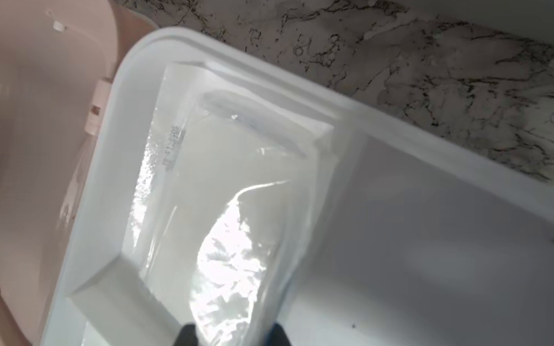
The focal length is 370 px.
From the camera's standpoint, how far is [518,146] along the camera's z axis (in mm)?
194

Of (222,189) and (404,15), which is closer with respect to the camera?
(222,189)

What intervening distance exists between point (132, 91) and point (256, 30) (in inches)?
5.58

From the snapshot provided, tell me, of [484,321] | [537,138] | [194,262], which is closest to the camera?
[484,321]

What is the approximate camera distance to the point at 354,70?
0.719 feet

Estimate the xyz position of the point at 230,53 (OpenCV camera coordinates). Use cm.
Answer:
(-1.4, -3.2, 10.2)

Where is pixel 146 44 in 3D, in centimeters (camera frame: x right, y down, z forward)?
(-4.1, -3.8, 10.9)

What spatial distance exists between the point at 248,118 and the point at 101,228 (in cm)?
7.4

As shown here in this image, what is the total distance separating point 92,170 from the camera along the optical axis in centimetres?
12.7

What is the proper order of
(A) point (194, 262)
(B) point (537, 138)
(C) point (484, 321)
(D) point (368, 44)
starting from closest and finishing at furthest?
(C) point (484, 321)
(A) point (194, 262)
(B) point (537, 138)
(D) point (368, 44)

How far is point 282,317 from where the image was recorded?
0.425 feet

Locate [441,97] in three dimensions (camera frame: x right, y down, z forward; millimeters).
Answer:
(84, -38, 204)

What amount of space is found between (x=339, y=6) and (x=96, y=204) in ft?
0.56

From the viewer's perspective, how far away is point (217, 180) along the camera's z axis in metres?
0.12

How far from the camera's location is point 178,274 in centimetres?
14.0

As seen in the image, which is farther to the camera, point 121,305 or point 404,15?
point 404,15

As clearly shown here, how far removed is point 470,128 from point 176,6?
208mm

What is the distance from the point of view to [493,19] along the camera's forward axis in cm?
16.9

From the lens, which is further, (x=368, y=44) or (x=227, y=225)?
(x=368, y=44)

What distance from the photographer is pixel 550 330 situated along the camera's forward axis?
103 millimetres

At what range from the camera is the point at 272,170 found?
0.381ft
